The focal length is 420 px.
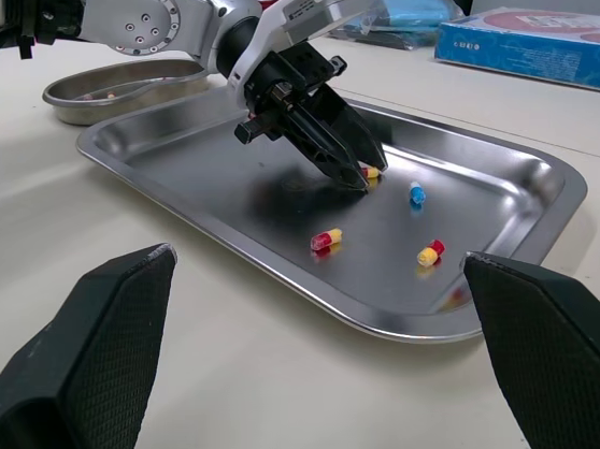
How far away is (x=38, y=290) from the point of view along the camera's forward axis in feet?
0.668

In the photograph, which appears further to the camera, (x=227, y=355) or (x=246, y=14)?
(x=246, y=14)

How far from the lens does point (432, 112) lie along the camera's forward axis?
1.353 feet

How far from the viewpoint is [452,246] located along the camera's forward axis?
9.24 inches

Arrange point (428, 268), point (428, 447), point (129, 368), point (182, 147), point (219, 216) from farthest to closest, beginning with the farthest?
1. point (182, 147)
2. point (219, 216)
3. point (428, 268)
4. point (428, 447)
5. point (129, 368)

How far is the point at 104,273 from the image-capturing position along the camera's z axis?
0.246ft

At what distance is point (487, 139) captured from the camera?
0.966 ft

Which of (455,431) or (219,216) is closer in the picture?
(455,431)

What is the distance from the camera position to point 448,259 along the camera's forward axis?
0.738ft

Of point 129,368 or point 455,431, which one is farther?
point 455,431

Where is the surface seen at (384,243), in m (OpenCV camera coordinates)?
(0.047, 0.011, 0.238)

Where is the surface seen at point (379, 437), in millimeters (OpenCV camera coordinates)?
(27, 73, 141)

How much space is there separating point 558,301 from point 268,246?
0.569 feet

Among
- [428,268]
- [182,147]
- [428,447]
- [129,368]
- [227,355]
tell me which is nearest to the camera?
[129,368]

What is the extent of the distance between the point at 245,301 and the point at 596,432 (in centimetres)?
15.1

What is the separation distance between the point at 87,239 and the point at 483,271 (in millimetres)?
219

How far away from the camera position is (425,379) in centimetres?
15.9

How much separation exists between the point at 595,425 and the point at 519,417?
20mm

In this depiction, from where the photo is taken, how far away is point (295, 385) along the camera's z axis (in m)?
0.158

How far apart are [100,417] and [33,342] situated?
0.015m

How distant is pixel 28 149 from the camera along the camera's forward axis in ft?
1.116

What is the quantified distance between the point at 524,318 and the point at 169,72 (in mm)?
500

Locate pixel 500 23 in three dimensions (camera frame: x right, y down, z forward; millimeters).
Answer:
(257, -259, 544)
